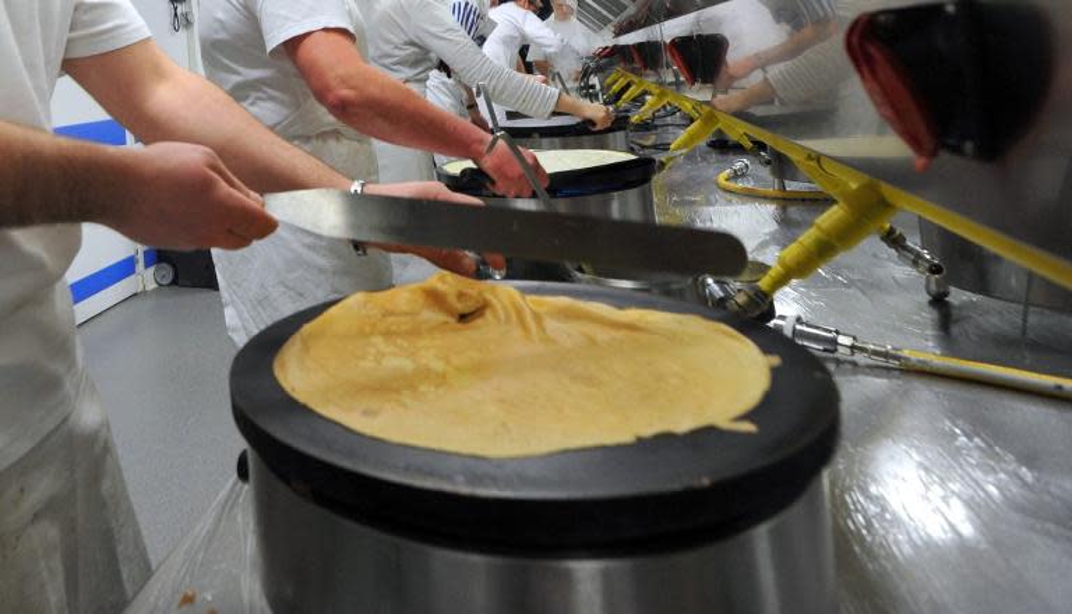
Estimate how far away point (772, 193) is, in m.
2.123
